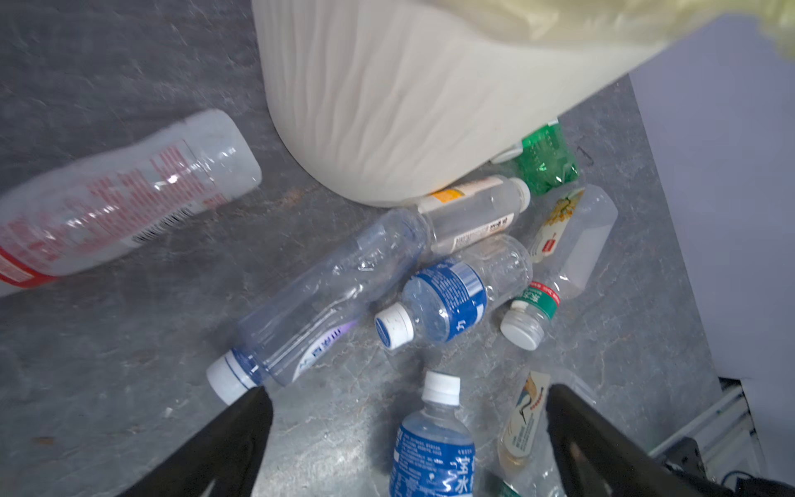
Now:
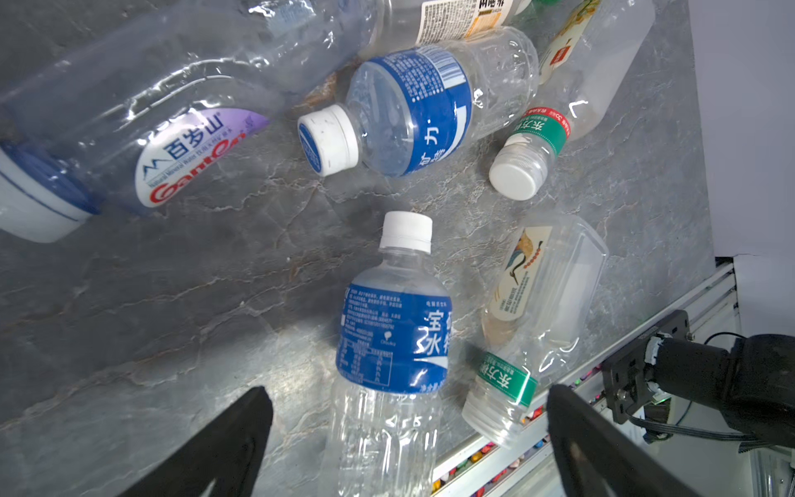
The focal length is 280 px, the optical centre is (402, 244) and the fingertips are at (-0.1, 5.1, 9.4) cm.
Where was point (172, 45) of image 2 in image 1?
[320, 301]
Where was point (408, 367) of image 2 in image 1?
out of view
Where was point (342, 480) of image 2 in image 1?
out of view
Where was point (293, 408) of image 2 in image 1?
out of view
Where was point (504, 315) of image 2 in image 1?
[516, 451]
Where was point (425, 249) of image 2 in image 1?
[455, 402]
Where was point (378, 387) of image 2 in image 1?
out of view
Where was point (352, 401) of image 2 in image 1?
out of view
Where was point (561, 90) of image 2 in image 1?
[551, 273]
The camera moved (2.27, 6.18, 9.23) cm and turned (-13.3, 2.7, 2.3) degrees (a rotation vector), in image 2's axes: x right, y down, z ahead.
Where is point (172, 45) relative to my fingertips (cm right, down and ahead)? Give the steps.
Same point in image 1: (320, 301)
Lens distortion: small, but non-square pixels can throw off triangulation
Estimated depth ≈ 10.9 cm
Right of the camera ≈ -9.0 cm
Down from the camera ≈ -7.3 cm
Offset = (right, down, depth) - fingertips = (-9.0, -7.3, 10.9) - (-0.1, 5.1, 9.4) = (-8.9, -12.4, 1.5) cm
Between the fingers? no
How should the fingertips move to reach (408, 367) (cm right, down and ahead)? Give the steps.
Same point in image 1: out of view, so can't triangulate
Estimated depth ≈ 13.8 cm
Right of the camera ≈ 0.3 cm
Down from the camera ≈ 5.7 cm
Offset = (right, down, depth) - fingertips = (0.3, 5.7, 13.8) - (-0.1, 5.1, 9.4) = (0.4, 0.6, 4.4) cm
Between the fingers? no
